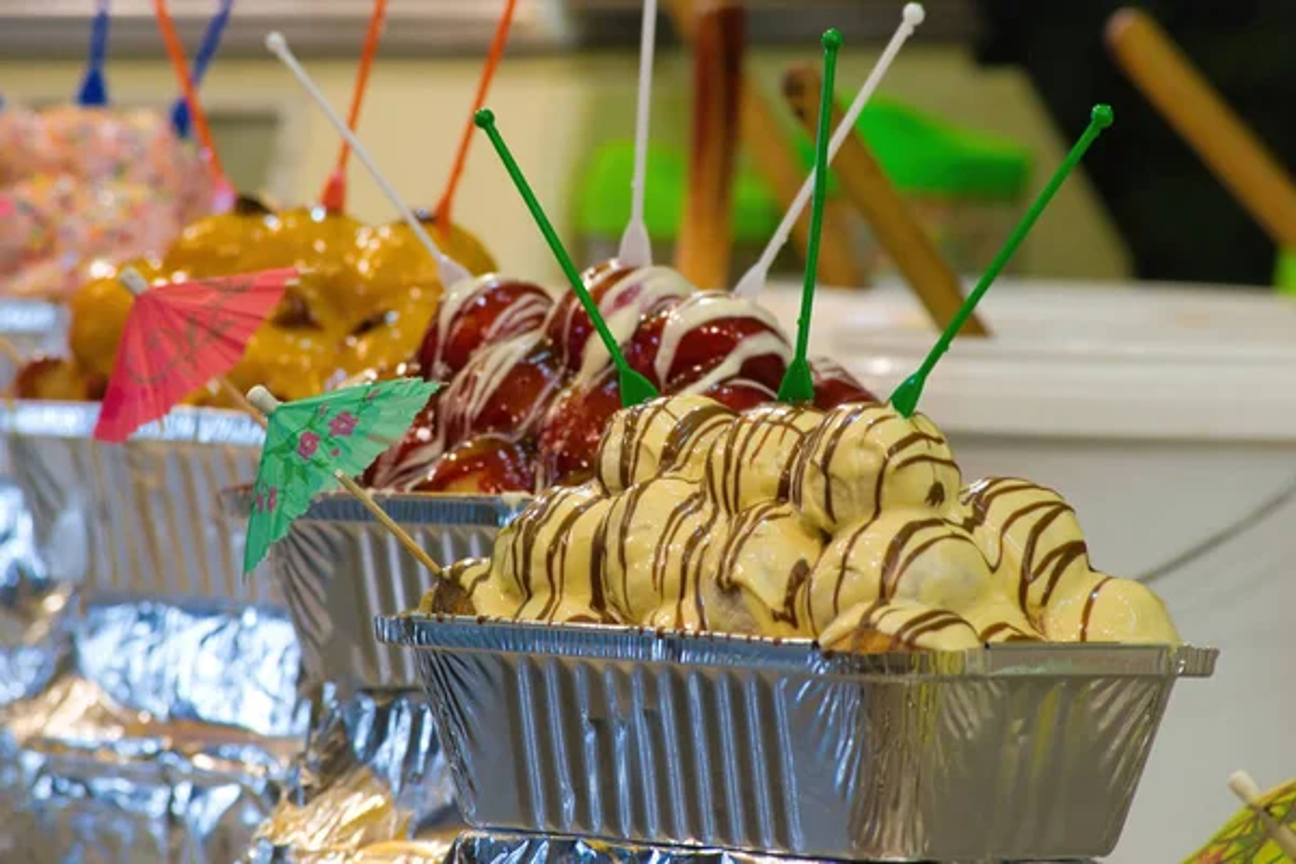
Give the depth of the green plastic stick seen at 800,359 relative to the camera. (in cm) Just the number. 70.3
